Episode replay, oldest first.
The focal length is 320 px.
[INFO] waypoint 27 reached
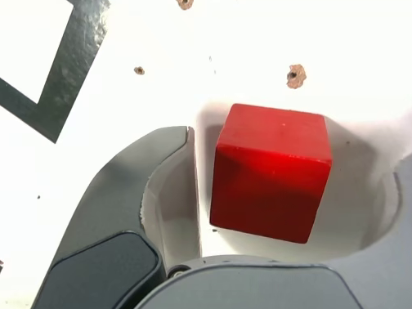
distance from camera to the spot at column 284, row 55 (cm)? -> ~13.0 cm
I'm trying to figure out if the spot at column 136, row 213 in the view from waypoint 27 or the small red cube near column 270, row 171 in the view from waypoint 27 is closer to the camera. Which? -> the spot at column 136, row 213 in the view from waypoint 27
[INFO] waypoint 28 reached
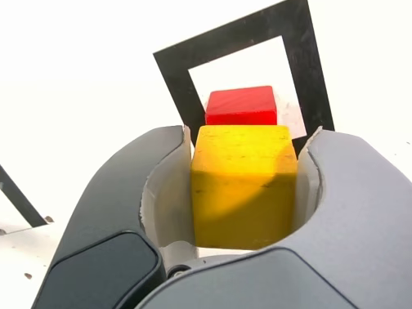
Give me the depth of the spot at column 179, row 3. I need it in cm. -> ~18.9 cm
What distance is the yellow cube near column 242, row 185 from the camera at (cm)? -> ~11.2 cm
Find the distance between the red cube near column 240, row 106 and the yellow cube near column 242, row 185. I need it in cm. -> ~8.4 cm
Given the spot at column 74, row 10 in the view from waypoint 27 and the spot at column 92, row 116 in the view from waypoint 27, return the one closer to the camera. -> the spot at column 74, row 10 in the view from waypoint 27
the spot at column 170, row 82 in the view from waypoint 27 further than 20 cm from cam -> no
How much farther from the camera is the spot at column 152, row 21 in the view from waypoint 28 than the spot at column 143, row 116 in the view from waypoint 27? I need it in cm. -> 3.6 cm
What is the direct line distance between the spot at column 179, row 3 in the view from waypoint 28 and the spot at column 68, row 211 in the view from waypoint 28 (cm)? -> ~20.5 cm
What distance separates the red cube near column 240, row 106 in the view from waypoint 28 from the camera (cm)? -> ~18.7 cm
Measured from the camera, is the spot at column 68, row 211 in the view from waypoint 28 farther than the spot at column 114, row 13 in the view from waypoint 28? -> yes
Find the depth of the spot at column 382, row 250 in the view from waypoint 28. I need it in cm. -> ~6.2 cm
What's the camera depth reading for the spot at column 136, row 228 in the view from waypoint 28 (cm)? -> ~7.5 cm
